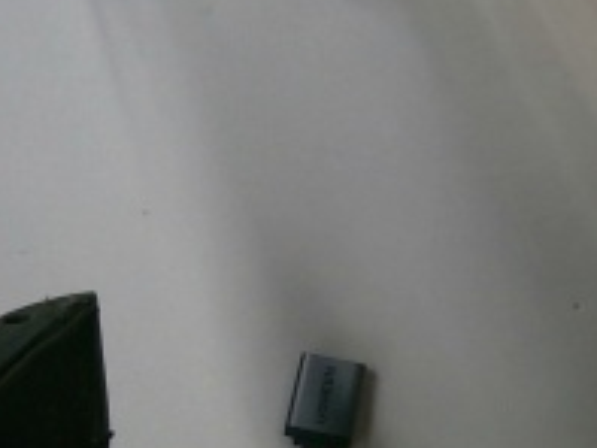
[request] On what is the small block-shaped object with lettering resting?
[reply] The small block-shaped object is resting on a plain, smooth surface.
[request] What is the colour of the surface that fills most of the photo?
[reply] The surface is a pale grey.
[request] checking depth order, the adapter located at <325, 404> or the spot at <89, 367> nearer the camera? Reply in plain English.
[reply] The spot at <89, 367> sits closer.
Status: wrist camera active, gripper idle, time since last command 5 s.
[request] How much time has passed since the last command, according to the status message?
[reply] 5 seconds
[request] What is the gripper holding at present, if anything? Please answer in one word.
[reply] Nothing
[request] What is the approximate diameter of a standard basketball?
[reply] About 24 centimetres
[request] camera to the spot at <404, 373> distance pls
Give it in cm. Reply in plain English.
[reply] 14.5 centimetres.
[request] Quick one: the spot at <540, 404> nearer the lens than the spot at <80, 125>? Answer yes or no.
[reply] Yes.
